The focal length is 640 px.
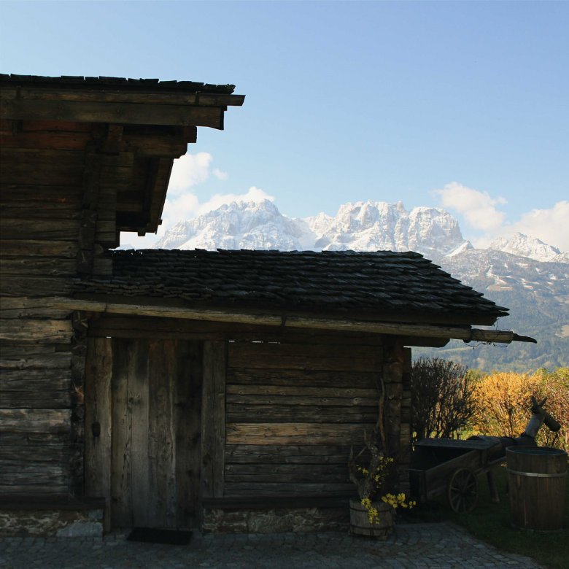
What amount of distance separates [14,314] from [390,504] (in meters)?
4.66

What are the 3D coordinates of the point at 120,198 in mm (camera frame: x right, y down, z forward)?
(-2394, -1258, 9328)

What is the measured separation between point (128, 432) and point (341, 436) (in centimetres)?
246

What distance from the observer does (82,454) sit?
273 inches

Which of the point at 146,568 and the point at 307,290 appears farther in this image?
the point at 307,290

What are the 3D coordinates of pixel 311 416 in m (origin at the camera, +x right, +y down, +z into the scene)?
(0.32, 1.54, 7.51)

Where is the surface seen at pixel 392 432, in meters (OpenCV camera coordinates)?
(1.29, 1.77, 7.64)

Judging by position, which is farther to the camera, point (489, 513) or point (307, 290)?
point (489, 513)

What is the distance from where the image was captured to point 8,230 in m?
7.13

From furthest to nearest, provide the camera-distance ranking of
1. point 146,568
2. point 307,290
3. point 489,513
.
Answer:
1. point 489,513
2. point 307,290
3. point 146,568

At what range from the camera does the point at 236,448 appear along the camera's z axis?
24.2ft

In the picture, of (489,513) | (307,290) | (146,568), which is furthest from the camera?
(489,513)

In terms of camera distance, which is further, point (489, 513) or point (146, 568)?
point (489, 513)

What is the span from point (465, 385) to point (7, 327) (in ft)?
32.1

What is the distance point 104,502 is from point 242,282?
2814 millimetres

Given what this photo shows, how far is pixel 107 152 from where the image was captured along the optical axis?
7.19 m

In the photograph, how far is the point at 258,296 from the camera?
22.5 ft

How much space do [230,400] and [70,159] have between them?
3.29m

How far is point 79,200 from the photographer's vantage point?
23.8ft

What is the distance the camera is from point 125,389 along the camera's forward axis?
7.36 meters

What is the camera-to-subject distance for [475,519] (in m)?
8.09

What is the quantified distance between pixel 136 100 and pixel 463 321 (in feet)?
14.4

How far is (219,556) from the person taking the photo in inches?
256
